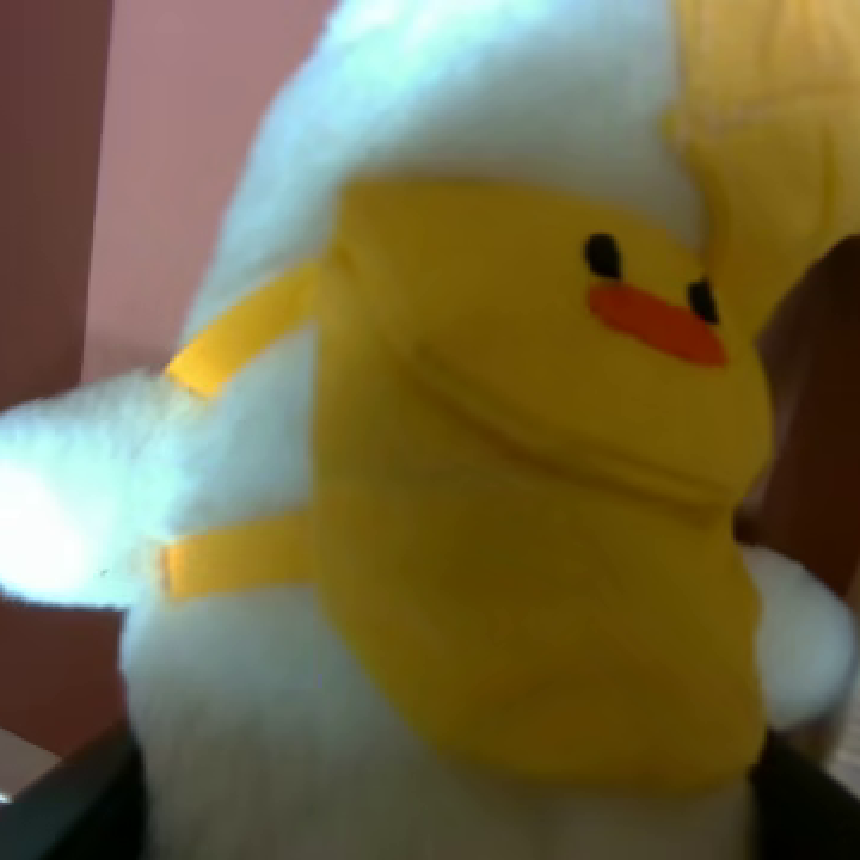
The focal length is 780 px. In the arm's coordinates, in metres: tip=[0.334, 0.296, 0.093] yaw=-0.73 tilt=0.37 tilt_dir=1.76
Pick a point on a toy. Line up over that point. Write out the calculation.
Toy: at (471, 655)
Where the gripper would land: (553, 491)
Gap right in the picture ~ 0.011 m, ignoring height (the point only appears left of the landing spot because of the viewpoint)
Gap up in the picture ~ 0.023 m, ignoring height (the point only appears below the landing spot because of the viewpoint)
Picture right, in the arm's axes = (cos(yaw), sin(yaw)) = (cos(-0.73), sin(-0.73)) = (0.745, -0.667)
Picture up, in the arm's axes = (-sin(yaw), cos(yaw)) = (0.667, 0.745)
Move = gap right * picture right + gap up * picture up = 0.011 * (0.745, -0.667) + 0.023 * (0.667, 0.745) = (0.024, 0.010) m
Goal = tip + move = (0.334, 0.296) + (0.024, 0.010) = (0.358, 0.306) m
Distance to move = sqrt(0.024**2 + 0.010**2) = 0.026 m
Lined up already (within 0.02 m)? 0.026 >= 0.02, so no
